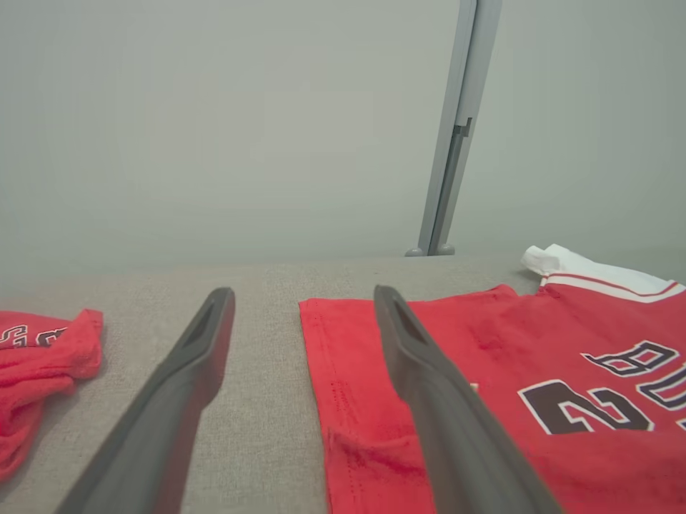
> Q: distance between pixel [411, 361] and pixel [254, 485]? [centimeters] No need to be exact. Write numbers in words.
Sixteen centimetres.
> Could you estimate how far pixel [360, 33] is from the camera? [centimeters] No need to be exact. Write numbers in words.
Fifty-seven centimetres.
> Which is farther out, pixel [321, 43] or pixel [634, 97]?
Pixel [634, 97].
